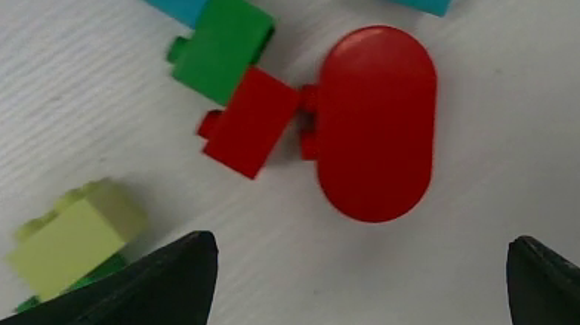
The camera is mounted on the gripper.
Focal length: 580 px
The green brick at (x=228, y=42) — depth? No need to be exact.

174 millimetres.

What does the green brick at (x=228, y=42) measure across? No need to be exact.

19 millimetres.

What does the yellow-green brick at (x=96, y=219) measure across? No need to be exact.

23 millimetres.

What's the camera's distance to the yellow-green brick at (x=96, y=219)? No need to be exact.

176 millimetres.

